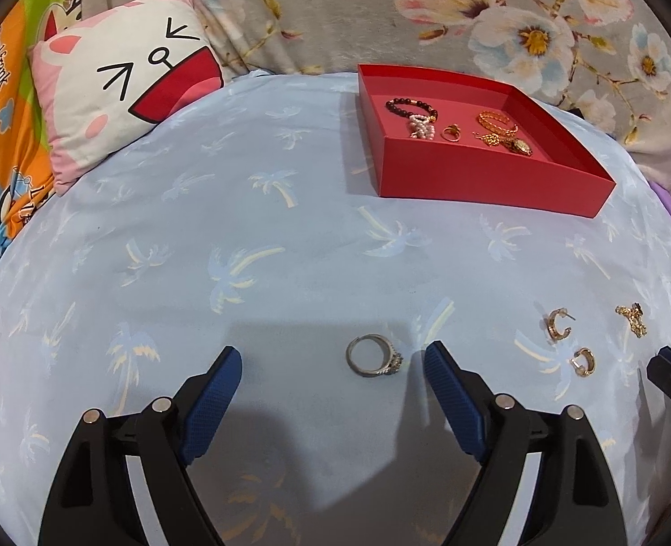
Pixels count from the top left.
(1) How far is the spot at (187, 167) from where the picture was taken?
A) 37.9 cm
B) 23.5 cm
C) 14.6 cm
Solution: B
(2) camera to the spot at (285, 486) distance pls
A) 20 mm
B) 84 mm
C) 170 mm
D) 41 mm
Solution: B
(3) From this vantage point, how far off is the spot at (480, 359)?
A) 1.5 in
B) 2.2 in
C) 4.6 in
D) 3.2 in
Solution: C
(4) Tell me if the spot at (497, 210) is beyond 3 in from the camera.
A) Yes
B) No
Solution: A
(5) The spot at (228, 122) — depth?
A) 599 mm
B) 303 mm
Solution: B
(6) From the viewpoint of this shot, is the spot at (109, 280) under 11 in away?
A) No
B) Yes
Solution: B
